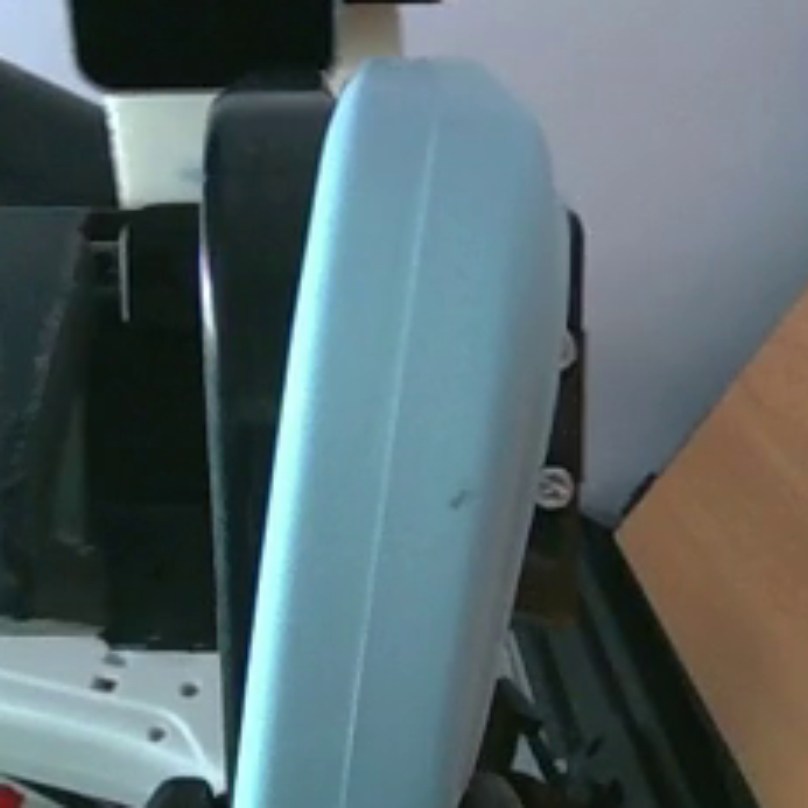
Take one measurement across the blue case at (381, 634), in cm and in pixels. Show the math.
True size ≈ 1.3 cm
Opposite edges: (254, 615), (500, 653)
Apparent size = √((500 − 254)² + (653 − 615)²) = 249 px
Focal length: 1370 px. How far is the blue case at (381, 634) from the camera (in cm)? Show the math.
Distance = focal length × true size ÷ apparent size = 1370 × 1.3 ÷ 249 = 7.2 cm
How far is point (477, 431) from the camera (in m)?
0.07
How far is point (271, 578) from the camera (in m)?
0.07
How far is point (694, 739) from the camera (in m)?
0.54
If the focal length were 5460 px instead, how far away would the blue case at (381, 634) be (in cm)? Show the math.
Distance = focal length × true size ÷ apparent size = 5460 × 1.3 ÷ 249 = 28.5 cm
